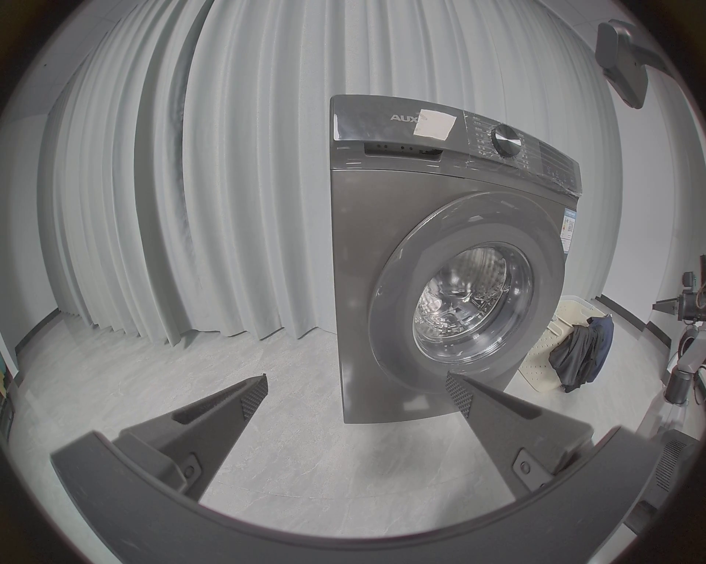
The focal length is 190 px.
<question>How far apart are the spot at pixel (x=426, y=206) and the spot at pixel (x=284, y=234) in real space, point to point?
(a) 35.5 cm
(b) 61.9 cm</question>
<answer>b</answer>
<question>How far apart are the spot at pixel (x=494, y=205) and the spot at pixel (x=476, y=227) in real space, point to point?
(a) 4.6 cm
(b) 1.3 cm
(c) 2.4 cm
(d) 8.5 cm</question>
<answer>a</answer>
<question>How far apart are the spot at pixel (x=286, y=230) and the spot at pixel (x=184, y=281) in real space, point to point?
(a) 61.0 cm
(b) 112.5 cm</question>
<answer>a</answer>
